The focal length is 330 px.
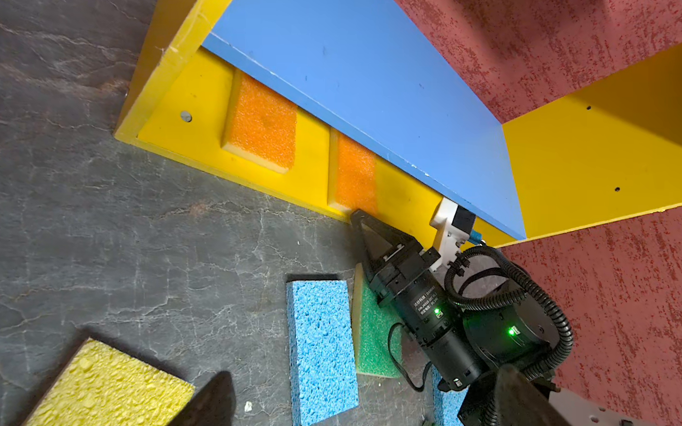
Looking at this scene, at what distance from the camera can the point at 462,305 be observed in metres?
0.318

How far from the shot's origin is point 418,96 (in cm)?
34.3

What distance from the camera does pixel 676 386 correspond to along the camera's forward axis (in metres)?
0.557

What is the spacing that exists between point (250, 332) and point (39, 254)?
15.5 centimetres

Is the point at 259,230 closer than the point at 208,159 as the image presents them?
No

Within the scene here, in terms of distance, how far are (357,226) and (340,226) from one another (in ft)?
0.117

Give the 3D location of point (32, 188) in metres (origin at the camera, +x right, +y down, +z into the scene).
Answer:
(-0.199, -0.016, 0.229)

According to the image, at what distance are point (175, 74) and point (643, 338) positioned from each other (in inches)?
33.72

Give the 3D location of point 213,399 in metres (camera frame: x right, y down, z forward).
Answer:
(-0.031, 0.043, 0.087)

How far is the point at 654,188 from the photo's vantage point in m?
0.383

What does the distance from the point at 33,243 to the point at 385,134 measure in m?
0.252

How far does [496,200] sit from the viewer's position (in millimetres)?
434

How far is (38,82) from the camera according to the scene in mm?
245

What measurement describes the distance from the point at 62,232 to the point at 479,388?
1.193 feet

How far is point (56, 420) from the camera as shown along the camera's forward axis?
200 mm

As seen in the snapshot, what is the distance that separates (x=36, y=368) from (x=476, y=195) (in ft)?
1.322

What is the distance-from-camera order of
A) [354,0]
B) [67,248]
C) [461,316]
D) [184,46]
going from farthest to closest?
[461,316]
[354,0]
[67,248]
[184,46]

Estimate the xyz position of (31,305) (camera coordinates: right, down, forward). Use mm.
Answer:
(-186, 52, 216)

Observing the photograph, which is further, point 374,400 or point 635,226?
point 635,226

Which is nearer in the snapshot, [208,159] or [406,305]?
[208,159]

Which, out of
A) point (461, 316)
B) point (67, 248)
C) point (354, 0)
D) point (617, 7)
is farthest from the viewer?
point (617, 7)

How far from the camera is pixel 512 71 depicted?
61.3 centimetres

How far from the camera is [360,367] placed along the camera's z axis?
1.184 ft
